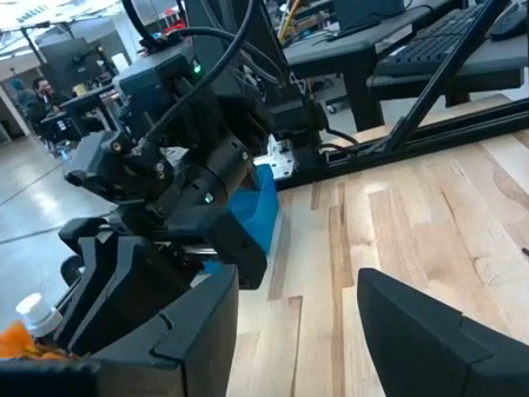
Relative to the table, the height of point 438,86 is 9.9 cm.
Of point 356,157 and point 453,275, point 356,157 is higher.
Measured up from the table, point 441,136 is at 1.9 cm.
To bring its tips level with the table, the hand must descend 21.1 cm.
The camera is 27.9 cm above the table.
